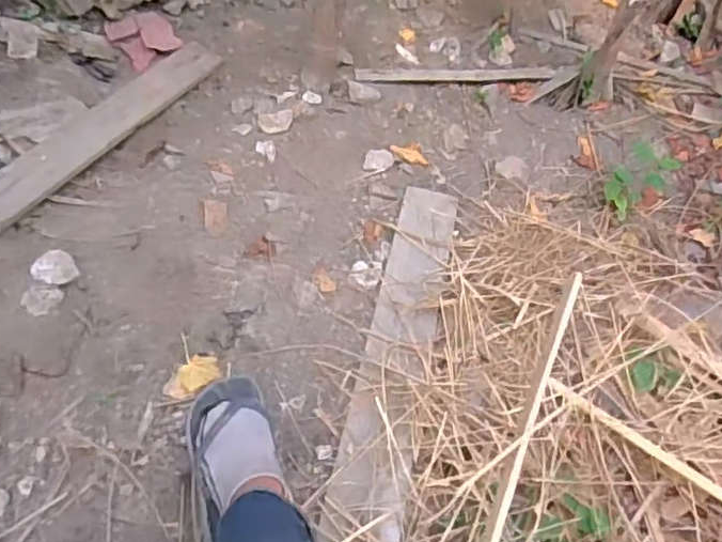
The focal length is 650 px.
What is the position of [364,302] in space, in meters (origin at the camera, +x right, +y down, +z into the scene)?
(0.008, 0.052, 1.120)

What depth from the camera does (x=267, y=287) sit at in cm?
112.1

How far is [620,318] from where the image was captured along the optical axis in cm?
101.2

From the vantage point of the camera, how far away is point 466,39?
5.198ft

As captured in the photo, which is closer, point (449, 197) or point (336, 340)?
point (336, 340)

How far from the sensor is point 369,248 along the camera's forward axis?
1.20m

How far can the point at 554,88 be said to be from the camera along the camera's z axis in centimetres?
149.2

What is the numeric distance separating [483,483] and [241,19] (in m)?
1.13

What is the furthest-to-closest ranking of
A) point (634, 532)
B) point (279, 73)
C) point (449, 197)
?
point (279, 73)
point (449, 197)
point (634, 532)

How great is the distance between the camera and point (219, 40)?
1.45 m

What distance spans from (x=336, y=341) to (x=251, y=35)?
77.3 cm

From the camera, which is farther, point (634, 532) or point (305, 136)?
point (305, 136)

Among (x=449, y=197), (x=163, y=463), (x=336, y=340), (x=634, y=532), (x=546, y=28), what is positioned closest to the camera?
(x=634, y=532)

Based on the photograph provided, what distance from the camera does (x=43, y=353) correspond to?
3.336 feet

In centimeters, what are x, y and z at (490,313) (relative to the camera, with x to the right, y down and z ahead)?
(21.3, 7.0, 105.4)

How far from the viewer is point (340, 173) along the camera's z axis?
4.263 feet

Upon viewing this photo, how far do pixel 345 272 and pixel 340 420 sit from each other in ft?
0.93

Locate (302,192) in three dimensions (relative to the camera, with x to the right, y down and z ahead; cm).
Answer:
(-10.8, -14.8, 125.8)

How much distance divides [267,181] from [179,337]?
1.145ft

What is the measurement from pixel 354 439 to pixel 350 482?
0.07 meters

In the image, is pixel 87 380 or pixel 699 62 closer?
pixel 87 380

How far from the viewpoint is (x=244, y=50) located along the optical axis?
143.9cm

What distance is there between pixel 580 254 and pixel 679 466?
16.42 inches
